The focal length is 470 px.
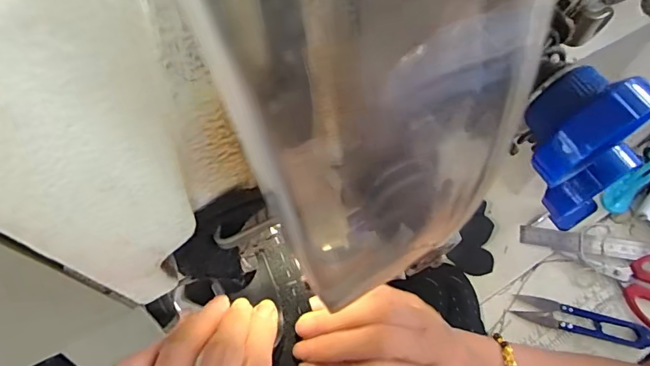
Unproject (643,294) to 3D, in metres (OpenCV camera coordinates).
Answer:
(0.304, 0.106, 0.422)

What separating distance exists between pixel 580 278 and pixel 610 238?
6.3cm

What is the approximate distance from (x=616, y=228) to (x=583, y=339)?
0.14 meters

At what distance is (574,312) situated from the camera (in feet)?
1.38

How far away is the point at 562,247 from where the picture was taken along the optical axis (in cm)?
45.3

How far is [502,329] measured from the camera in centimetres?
42.3

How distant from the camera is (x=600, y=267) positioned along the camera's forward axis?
44.2 centimetres

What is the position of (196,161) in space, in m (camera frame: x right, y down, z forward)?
(-0.025, -0.004, 0.098)

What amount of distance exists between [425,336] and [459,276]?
0.704 ft

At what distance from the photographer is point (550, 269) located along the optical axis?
0.45m

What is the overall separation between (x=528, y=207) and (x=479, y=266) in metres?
0.09

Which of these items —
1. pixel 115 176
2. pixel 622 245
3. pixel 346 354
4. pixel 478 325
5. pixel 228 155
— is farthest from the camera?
pixel 622 245

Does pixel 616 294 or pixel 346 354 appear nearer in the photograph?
pixel 346 354

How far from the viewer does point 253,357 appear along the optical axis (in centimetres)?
20.6

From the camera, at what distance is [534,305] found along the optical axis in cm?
42.8

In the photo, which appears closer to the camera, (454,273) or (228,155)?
(228,155)

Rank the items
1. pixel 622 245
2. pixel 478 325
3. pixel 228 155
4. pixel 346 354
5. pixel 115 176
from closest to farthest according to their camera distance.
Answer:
pixel 115 176, pixel 228 155, pixel 346 354, pixel 478 325, pixel 622 245

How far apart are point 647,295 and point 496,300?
145 millimetres

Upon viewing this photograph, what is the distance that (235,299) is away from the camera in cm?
24.8

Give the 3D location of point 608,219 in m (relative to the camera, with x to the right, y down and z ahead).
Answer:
(0.300, 0.038, 0.475)

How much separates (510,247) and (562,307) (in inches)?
2.89

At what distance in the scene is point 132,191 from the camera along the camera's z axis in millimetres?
85
